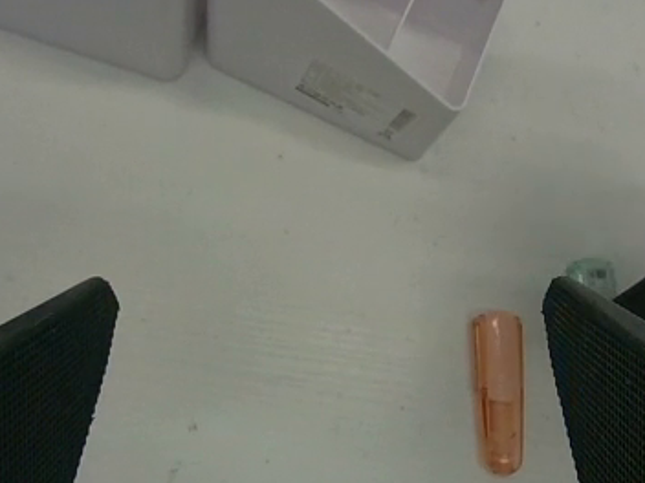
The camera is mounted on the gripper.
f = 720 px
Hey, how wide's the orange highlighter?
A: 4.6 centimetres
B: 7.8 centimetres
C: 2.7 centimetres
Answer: C
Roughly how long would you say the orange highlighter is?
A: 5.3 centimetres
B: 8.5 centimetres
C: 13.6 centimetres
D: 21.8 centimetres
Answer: B
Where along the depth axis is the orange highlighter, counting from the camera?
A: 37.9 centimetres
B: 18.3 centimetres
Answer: A
